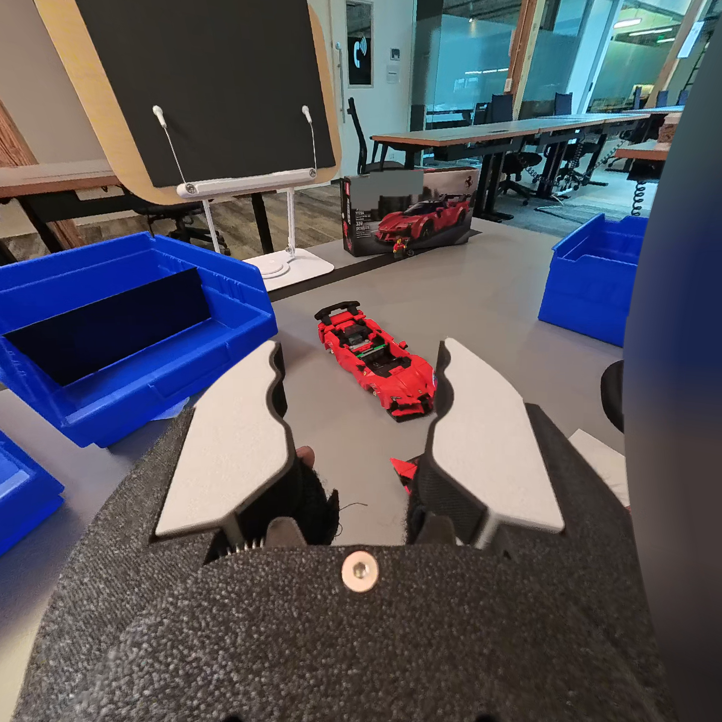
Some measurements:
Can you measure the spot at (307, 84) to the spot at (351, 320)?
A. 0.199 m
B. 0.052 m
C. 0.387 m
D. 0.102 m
C

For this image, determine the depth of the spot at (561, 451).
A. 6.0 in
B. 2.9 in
B

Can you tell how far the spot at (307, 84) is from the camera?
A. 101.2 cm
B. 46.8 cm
B

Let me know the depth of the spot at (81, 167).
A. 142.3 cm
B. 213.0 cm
A

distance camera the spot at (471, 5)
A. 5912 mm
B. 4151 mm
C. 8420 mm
B

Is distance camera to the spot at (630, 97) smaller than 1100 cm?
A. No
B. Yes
B

